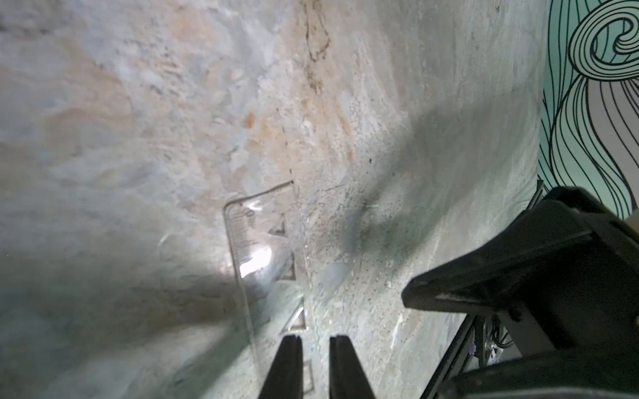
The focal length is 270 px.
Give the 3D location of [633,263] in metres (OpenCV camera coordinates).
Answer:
(0.124, 0.024, 0.110)

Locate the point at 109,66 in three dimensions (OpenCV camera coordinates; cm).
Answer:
(-5.1, -3.0, 6.5)

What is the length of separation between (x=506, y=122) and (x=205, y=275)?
361mm

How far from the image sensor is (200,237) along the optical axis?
0.279ft

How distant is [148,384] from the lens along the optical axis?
0.261ft

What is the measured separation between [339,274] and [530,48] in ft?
1.390

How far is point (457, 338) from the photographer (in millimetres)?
276

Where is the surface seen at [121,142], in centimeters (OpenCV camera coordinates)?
(-5.0, -1.4, 6.8)

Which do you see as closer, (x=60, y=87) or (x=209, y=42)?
(x=60, y=87)

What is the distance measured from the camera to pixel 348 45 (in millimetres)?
122

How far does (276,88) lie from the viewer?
0.098 meters

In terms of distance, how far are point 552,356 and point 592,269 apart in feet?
0.169

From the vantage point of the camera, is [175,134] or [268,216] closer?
[175,134]

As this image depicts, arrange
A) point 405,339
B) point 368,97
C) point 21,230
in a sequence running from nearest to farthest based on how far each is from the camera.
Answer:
point 21,230
point 368,97
point 405,339

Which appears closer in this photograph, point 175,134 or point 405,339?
point 175,134

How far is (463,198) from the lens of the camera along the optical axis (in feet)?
0.813

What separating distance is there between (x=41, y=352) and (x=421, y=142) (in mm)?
189

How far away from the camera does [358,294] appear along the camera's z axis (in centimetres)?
14.9

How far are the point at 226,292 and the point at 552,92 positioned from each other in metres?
0.654

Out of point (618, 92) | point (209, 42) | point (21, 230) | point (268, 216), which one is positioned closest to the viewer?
point (21, 230)

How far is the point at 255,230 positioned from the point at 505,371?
0.325 ft

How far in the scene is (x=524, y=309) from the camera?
147mm

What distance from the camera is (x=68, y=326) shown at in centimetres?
6.5
